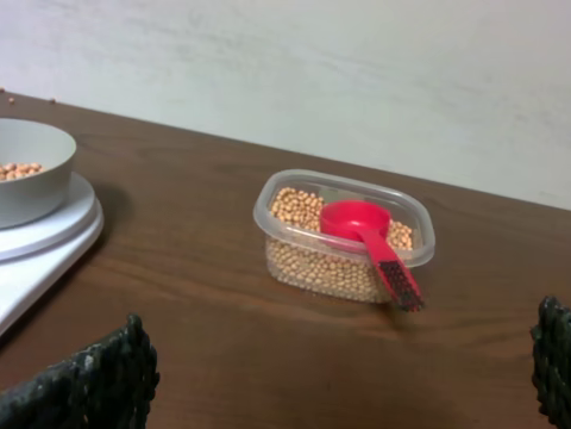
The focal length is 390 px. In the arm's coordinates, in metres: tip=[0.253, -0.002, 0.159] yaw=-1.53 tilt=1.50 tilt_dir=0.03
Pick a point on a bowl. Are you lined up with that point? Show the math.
Bowl: pixel (0, 204)
Going straight down, the gripper lands: below the picture
Error right in the picture ≈ -0.220 m
Error up in the picture ≈ 0.166 m
Picture right, in the arm's axes = (cos(yaw), sin(yaw)) = (cos(-1.53), sin(-1.53)) = (0.041, -0.999)
Picture up, in the arm's axes = (-sin(yaw), cos(yaw)) = (0.999, 0.041)
Move = error right × picture right + error up × picture up = -0.220 × (0.041, -0.999) + 0.166 × (0.999, 0.041) = (0.157, 0.227) m
New position = tip + move = (0.253, -0.002) + (0.157, 0.227) = (0.410, 0.225) m
Length of the move = √(0.157² + 0.227²) = 0.276 m
Lined up (within 0.02 m)? 0.276 ≥ 0.02, so no
